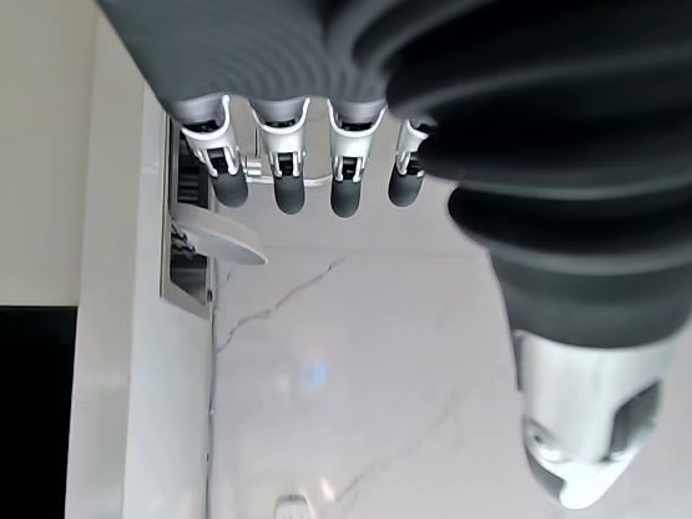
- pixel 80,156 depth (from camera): 35.3 cm
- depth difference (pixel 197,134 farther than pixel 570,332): 5.7 cm
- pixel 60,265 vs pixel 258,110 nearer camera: pixel 258,110
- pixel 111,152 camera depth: 33.0 cm
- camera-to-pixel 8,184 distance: 34.6 cm
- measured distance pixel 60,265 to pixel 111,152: 10.5 cm
